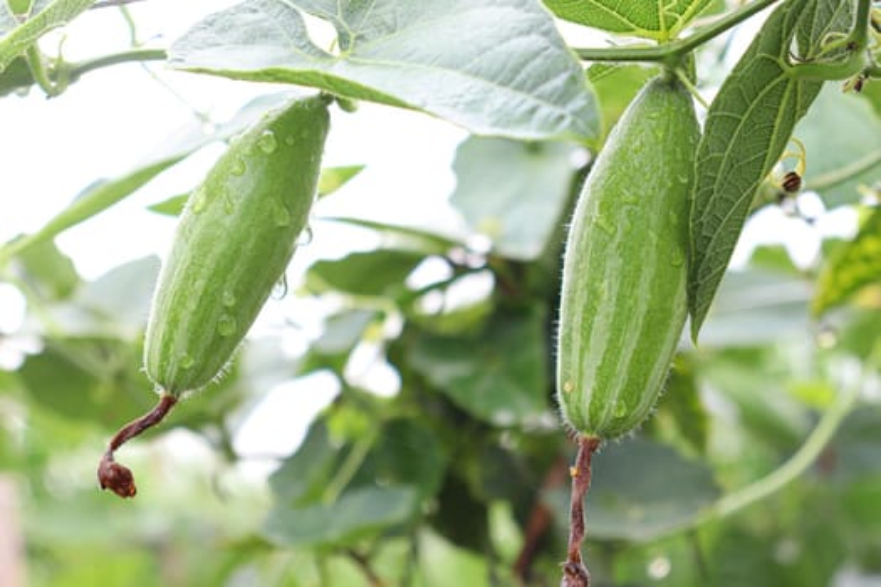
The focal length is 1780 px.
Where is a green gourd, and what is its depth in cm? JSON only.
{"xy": [225, 260], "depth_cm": 31.2}
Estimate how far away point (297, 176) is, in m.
0.317
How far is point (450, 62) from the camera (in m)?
0.286
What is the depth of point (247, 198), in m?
0.314
